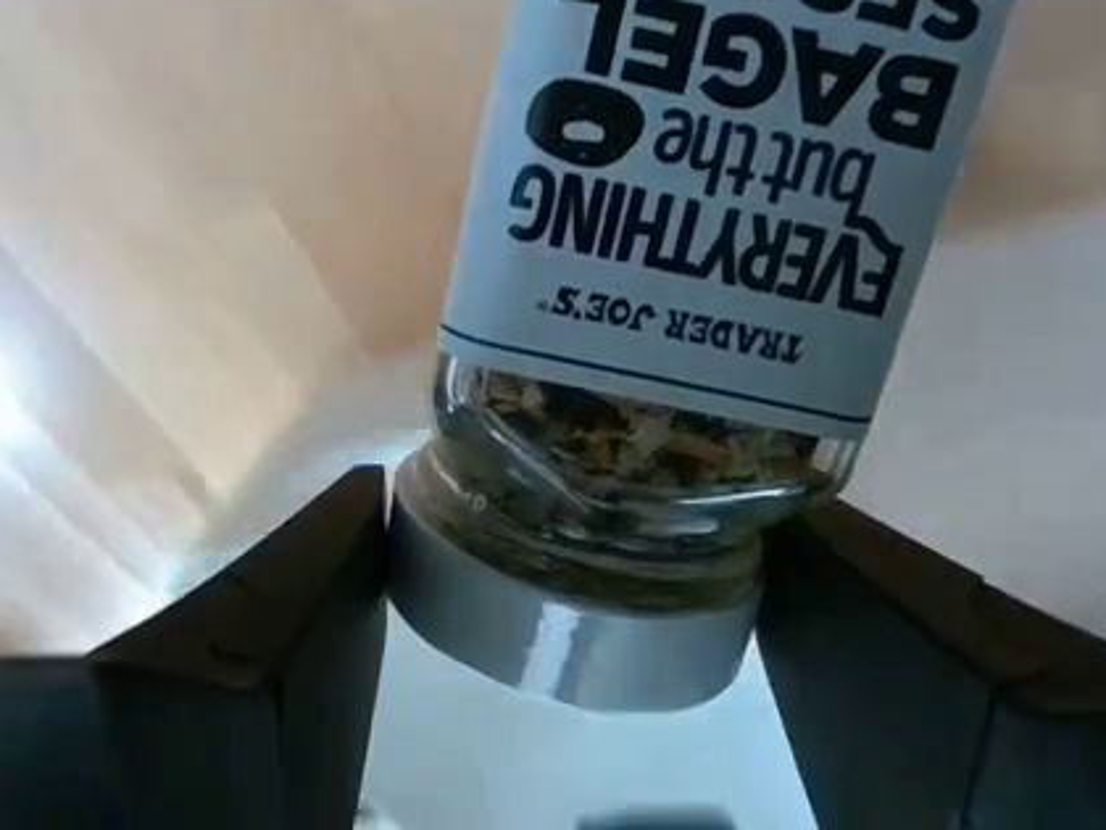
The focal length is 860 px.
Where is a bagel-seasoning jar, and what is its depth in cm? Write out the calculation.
Pixel: (754, 40)
Edges: (466, 212), (901, 316)
Size in pixels = sqrt((901 - 466)**2 + (316 - 212)**2) = 447 px
Physical size ~ 4.3 cm
Distance from the camera = focal length * physical size / size in pixels = 860 * 4.3 / 447 = 8.3 cm
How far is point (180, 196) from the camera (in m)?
0.235
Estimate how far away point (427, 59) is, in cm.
19.7
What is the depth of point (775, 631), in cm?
9.2
